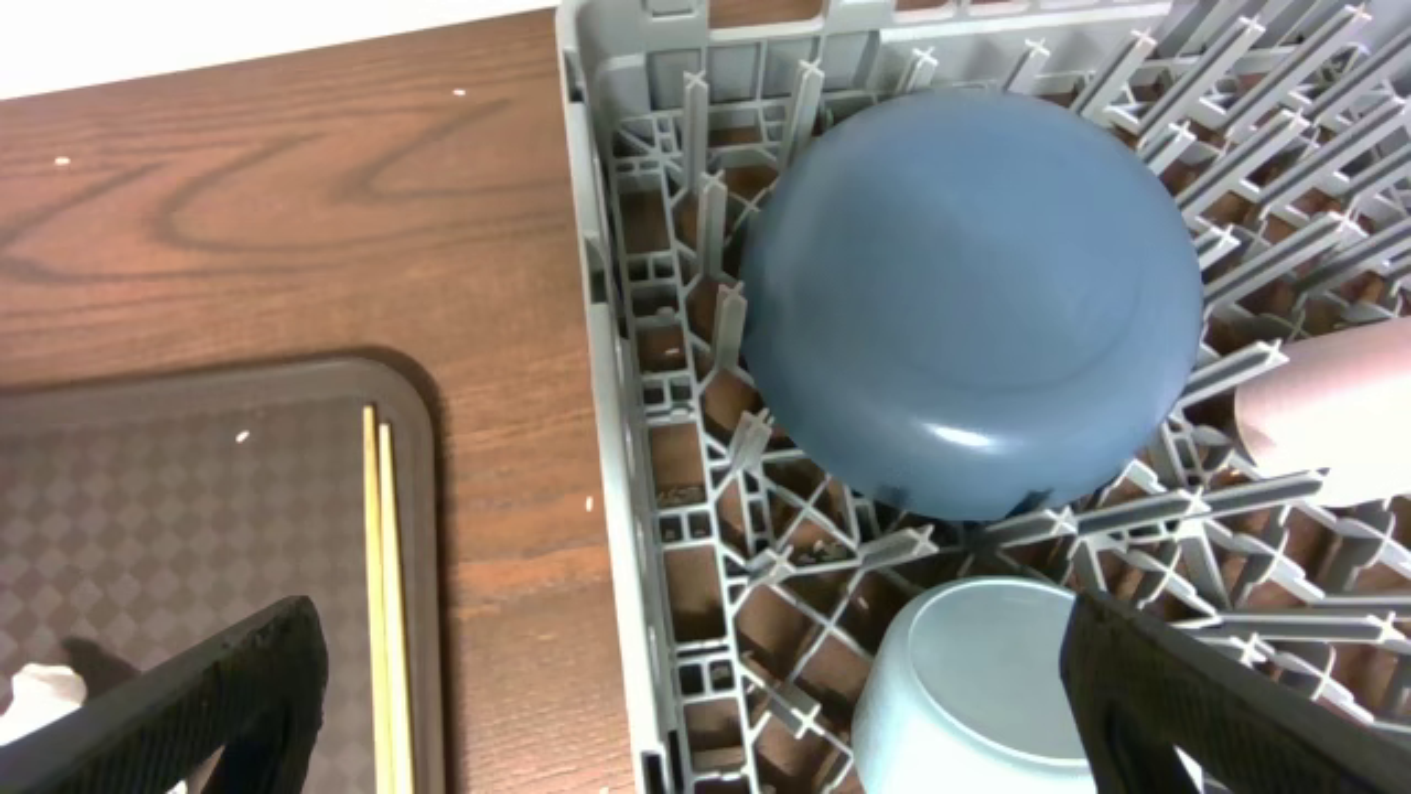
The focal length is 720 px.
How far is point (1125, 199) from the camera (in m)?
0.287
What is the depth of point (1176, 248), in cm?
28.6
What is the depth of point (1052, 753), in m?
0.214
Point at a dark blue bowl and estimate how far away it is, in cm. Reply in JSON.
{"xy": [973, 274], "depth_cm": 28.0}
